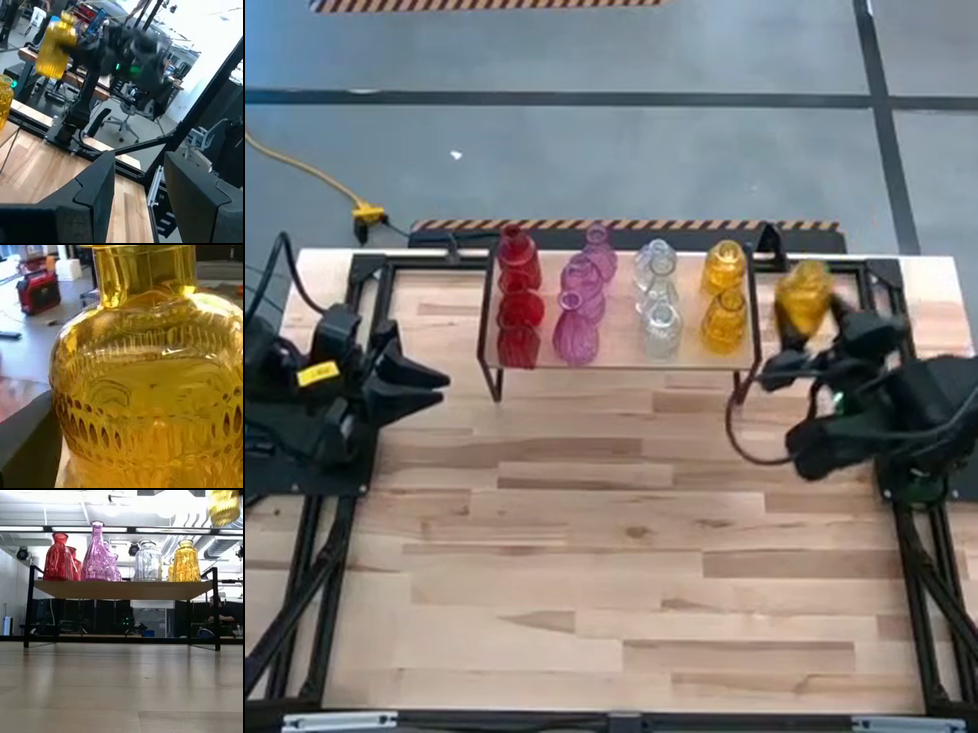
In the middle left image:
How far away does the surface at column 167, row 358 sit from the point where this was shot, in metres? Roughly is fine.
0.07 m from the camera.
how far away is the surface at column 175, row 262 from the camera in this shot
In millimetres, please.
It's roughly 76 mm from the lens.
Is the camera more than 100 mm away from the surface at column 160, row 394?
Nope
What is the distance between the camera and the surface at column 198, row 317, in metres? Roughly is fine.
0.08 m, roughly.
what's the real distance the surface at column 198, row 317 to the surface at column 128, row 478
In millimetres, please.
I'd say 42 mm.
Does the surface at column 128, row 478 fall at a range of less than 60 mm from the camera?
Nope
